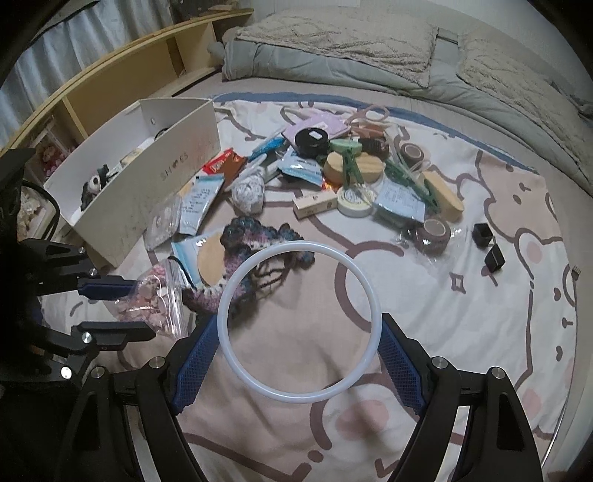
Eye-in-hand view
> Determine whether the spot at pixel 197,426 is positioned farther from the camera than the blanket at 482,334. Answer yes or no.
No
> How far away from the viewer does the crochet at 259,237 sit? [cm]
22.1 centimeters.
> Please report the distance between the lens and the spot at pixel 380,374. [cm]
The depth is 18.2 centimeters.
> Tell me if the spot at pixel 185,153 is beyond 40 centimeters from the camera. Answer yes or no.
No
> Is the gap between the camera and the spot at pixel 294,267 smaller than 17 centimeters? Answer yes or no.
No
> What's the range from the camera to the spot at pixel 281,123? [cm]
The depth is 39.7 centimeters.
